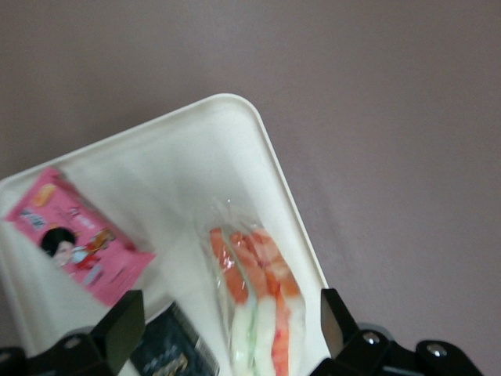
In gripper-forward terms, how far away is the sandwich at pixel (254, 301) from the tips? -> 9.1 cm
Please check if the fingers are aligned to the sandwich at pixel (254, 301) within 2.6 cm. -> no
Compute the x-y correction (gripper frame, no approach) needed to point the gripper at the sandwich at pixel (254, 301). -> right by 1.0 cm / down by 5.4 cm
